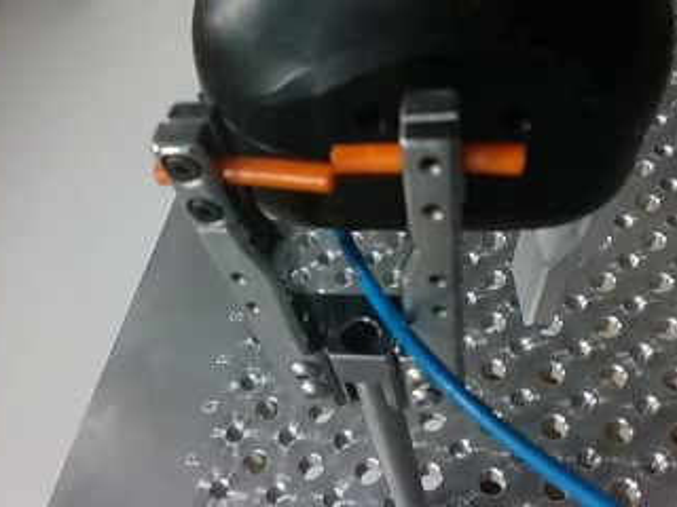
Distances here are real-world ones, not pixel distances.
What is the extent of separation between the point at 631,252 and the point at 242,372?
15.6cm

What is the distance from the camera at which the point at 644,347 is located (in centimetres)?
22.1

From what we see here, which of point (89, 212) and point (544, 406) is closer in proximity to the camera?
point (544, 406)

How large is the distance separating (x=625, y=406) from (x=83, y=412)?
202 millimetres

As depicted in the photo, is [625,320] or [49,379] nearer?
[625,320]

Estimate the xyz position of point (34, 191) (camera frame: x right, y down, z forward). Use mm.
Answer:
(-161, -33, 350)

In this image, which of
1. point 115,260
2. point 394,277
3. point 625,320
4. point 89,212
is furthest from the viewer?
point 89,212

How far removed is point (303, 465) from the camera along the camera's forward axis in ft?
0.717

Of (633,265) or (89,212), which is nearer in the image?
(633,265)

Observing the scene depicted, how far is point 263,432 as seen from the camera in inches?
9.02

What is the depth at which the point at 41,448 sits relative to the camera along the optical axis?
25.1 centimetres

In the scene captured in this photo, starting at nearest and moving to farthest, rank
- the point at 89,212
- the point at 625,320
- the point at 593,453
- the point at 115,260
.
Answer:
the point at 593,453 → the point at 625,320 → the point at 115,260 → the point at 89,212

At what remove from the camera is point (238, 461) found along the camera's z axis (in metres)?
0.225

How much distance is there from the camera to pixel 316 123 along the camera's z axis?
78 mm

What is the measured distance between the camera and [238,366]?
24.7 cm

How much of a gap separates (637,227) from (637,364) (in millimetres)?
60

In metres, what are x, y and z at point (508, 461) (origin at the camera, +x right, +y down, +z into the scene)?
(0.056, 0.068, 0.206)

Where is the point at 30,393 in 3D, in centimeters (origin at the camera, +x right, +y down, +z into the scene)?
(-12.7, 5.8, 26.9)

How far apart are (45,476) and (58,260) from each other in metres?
0.110

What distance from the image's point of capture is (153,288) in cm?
28.2

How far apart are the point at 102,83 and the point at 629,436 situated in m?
0.350

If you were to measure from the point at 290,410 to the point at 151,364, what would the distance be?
0.211 ft

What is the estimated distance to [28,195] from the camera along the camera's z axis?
349 millimetres
